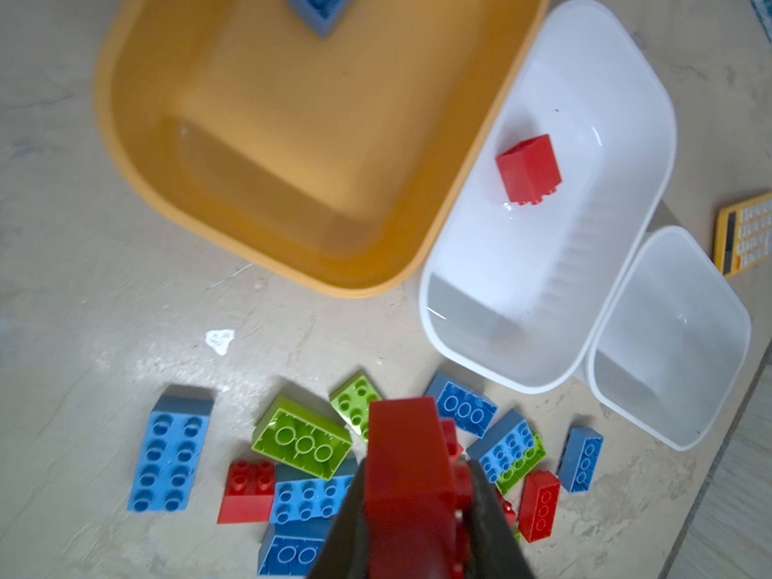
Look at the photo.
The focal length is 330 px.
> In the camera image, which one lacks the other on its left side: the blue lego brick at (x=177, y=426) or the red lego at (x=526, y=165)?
the blue lego brick
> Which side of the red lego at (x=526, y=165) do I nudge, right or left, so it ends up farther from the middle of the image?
left
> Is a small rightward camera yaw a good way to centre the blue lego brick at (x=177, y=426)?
no
